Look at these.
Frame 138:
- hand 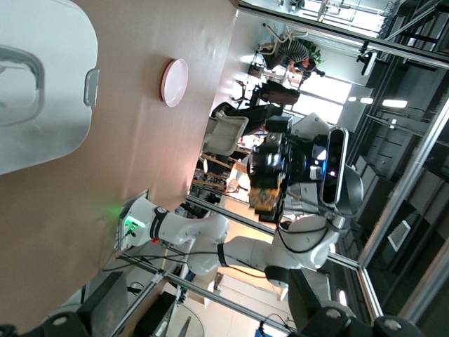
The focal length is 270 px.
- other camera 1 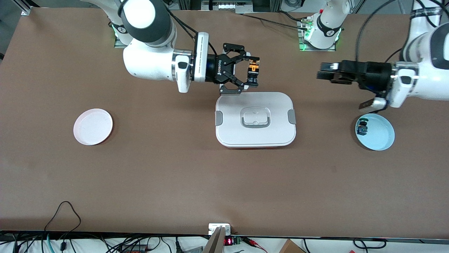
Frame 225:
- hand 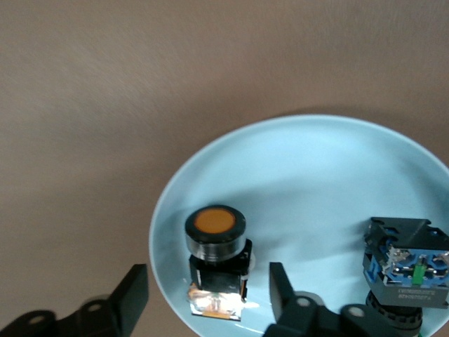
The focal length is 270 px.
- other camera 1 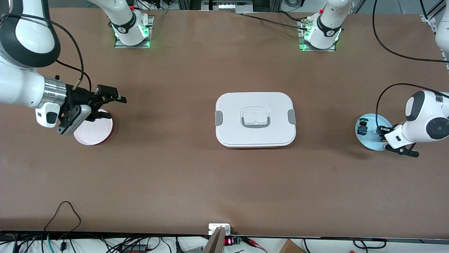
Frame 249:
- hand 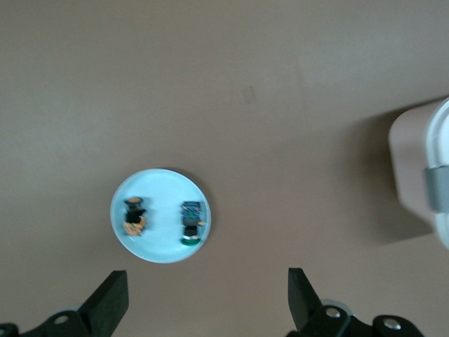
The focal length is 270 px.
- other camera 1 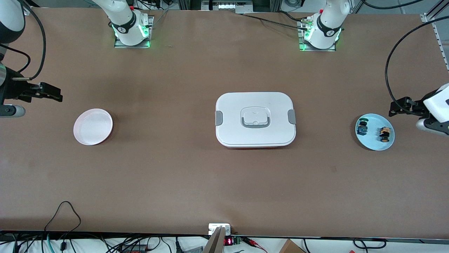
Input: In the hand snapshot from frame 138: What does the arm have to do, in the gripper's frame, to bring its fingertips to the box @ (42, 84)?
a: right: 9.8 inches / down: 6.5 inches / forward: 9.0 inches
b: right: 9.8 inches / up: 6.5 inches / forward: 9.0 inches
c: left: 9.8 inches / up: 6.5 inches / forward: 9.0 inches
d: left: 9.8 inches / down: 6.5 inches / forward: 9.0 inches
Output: c
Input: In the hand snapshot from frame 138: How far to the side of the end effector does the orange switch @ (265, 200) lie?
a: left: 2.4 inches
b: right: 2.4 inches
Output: b
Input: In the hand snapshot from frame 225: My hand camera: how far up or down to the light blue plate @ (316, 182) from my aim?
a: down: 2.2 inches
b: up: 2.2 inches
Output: b
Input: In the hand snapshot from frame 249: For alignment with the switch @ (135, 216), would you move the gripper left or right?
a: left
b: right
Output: a
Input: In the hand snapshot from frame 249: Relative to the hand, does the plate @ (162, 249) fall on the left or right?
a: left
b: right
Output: a
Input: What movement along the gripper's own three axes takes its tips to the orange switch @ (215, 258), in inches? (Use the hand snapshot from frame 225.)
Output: right: 0.2 inches / up: 0.7 inches / back: 0.7 inches
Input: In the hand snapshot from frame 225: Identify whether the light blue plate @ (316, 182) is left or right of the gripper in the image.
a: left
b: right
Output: b
